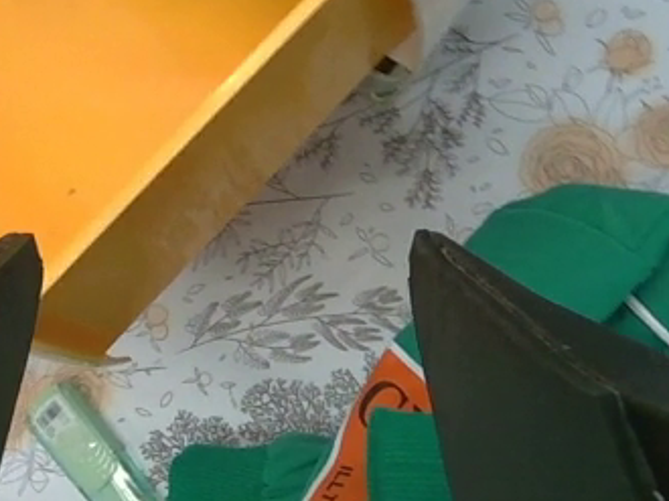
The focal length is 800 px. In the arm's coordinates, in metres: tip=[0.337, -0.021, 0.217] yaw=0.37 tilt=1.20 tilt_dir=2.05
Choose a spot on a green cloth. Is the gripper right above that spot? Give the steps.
Green cloth: at (609, 252)
Spot straight below the gripper: (360, 337)
Error right in the image ≈ 0.089 m
Error up in the image ≈ 0.018 m
Image right, in the arm's axes = (cos(yaw), sin(yaw)) = (cos(0.37), sin(0.37)) = (0.932, 0.362)
Image up, in the arm's axes = (-sin(yaw), cos(yaw)) = (-0.362, 0.932)
Move = error right · image right + error up · image up = 0.089 · (0.932, 0.362) + 0.018 · (-0.362, 0.932) = (0.076, 0.049) m
New position = tip + move = (0.337, -0.021) + (0.076, 0.049) = (0.413, 0.028) m
Distance to move = √(0.076² + 0.049²) = 0.090 m
Lined up (within 0.02 m)? 0.090 ≥ 0.02, so no
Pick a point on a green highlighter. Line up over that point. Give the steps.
Green highlighter: at (78, 439)
Spot straight below the gripper: (360, 337)
Error right in the image ≈ -0.123 m
Error up in the image ≈ -0.041 m
Image right, in the arm's axes = (cos(yaw), sin(yaw)) = (cos(0.37), sin(0.37)) = (0.932, 0.362)
Image up, in the arm's axes = (-sin(yaw), cos(yaw)) = (-0.362, 0.932)
Move = error right · image right + error up · image up = -0.123 · (0.932, 0.362) + (-0.041) · (-0.362, 0.932) = (-0.100, -0.083) m
New position = tip + move = (0.337, -0.021) + (-0.100, -0.083) = (0.237, -0.104) m
Distance to move = √((-0.100)² + (-0.083)²) = 0.130 m
Lined up before moving (within 0.02 m)? 0.130 ≥ 0.02, so no
